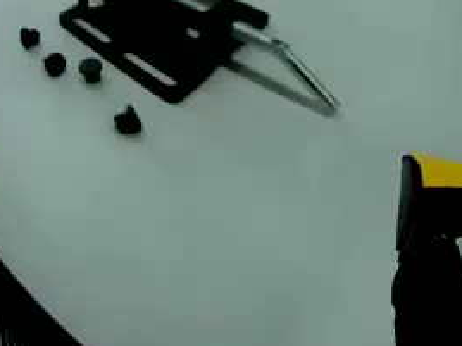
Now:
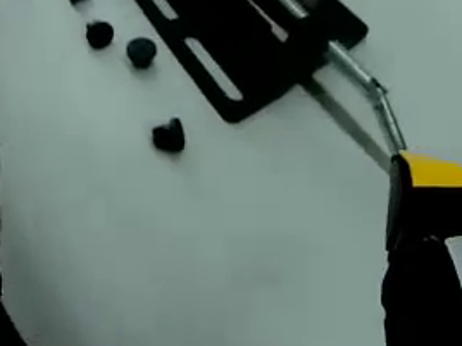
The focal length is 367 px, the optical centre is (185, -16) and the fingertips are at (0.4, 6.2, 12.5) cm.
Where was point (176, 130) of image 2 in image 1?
[131, 115]
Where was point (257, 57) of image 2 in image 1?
[182, 54]
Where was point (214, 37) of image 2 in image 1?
[144, 47]
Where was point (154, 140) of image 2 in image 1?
[116, 126]
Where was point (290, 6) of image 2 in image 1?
[198, 8]
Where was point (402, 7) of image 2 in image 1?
out of view
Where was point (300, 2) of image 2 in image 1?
[206, 4]
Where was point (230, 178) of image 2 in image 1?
[183, 141]
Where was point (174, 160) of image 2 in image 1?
[135, 139]
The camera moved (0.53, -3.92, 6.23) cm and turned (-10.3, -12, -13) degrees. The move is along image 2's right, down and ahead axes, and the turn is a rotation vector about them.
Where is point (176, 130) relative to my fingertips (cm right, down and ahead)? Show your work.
Same point in image 1: (131, 115)
Lens distortion: small
With the camera's turn undone = (131, 115) rotated by (10.3, 12, 13) degrees = (189, 37)
Parallax in y = 37 − 130 = -93 px
Pixels from centre = 37 − (-16) = 53 px
Depth = (focal length × move down − pixels from centre × move ahead) / parallax = (367 × (-3.92) − 53 × 6.23) / (-93) = (-1438.64 − 330.19) / (-93) = -1768.83 / (-93) = 19.0 cm
Right of the camera ≈ -0.5 cm
Down from the camera ≈ 8.0 cm
Offset = (right, down, depth) − fingertips = (-0.5, 8.0, 19.0) − (0.4, 6.2, 12.5) = (-0.9, 1.8, 6.5) cm
Would the fingertips close on that exact spot? no
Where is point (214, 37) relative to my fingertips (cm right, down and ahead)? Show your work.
Same point in image 1: (144, 47)
Lens distortion: small
With the camera's turn undone = (144, 47) rotated by (10.3, 12, 13) degrees = (215, -21)
Parallax in y = -21 − 37 = -58 px
Pixels from centre = -21 − (-16) = -5 px
Depth = (focal length × move down − pixels from centre × move ahead) / parallax = (367 × (-3.92) − (-5) × 6.23) / (-58) = (-1438.64 − (-31.15)) / (-58) = -1407.49 / (-58) = 24.3 cm
Right of the camera = (x − centre x) × depth / focal length = (214 − 185) × 24.3 / 367 = 1.9 cm
Down from the camera = (y − centre y) × depth / focal length = (37 − (-16)) × 24.3 / 367 = 3.5 cm
Offset = (right, down, depth) − fingertips = (1.9, 3.5, 24.3) − (0.4, 6.2, 12.5) = (1.5, -2.7, 11.8) cm
Would the fingertips close on that exact spot? no
